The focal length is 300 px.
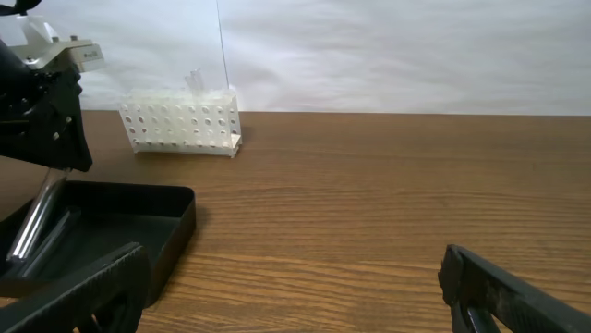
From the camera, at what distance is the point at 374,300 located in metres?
0.270

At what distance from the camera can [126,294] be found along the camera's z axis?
0.088 m

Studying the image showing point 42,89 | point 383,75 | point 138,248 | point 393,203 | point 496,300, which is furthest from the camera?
point 383,75

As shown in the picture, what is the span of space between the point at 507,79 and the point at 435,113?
5.30 inches

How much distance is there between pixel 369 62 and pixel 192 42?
13.30 inches

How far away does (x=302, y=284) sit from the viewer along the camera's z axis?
0.938 feet

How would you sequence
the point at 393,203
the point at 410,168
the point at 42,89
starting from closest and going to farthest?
the point at 42,89
the point at 393,203
the point at 410,168

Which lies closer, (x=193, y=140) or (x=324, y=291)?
(x=324, y=291)

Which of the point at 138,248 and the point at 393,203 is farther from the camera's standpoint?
the point at 393,203

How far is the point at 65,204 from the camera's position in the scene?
0.364m

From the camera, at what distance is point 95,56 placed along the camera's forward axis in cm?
31.5

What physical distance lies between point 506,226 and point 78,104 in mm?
474

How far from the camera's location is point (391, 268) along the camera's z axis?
298 millimetres

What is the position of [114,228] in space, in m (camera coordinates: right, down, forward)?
(-0.210, 0.068, 0.352)

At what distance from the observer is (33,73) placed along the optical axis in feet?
0.829

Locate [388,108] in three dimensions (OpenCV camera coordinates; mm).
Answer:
(190, -122, 609)

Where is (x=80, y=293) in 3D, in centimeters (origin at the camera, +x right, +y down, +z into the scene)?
(-5.1, 3.0, 7.1)

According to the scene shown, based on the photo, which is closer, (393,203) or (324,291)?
(324,291)

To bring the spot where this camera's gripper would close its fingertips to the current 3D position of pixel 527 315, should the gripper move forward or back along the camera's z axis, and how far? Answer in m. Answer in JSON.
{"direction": "back", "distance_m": 0.034}

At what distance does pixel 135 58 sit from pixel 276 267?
53.2 cm

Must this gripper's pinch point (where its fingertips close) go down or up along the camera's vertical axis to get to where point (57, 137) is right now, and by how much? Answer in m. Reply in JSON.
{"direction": "up", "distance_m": 0.060}

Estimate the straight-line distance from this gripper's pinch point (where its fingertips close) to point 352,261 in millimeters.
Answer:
224

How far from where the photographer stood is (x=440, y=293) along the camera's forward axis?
273 millimetres

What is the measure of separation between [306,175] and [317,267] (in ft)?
0.541

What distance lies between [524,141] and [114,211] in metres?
0.631

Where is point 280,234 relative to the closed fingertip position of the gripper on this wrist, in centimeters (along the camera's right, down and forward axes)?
(-1.6, 4.3, 24.3)

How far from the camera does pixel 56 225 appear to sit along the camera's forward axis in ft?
1.134
